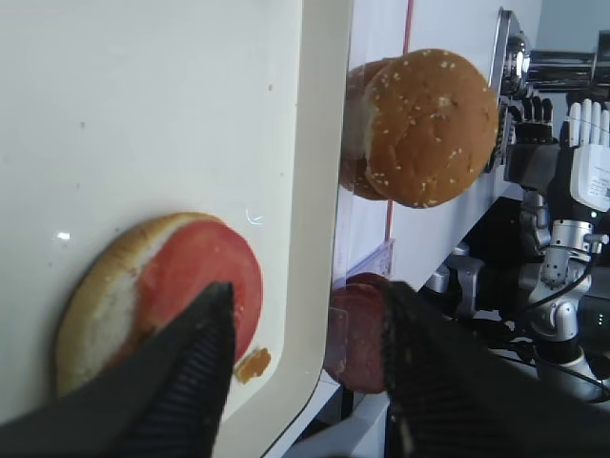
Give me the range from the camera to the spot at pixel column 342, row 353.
29.1 cm
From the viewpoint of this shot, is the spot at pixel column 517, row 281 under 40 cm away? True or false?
false
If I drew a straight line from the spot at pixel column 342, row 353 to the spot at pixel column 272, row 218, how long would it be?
10.4 cm
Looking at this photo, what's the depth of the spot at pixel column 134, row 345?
15.0 cm
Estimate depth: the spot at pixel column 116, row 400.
6.7 cm
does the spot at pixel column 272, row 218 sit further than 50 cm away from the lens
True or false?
false
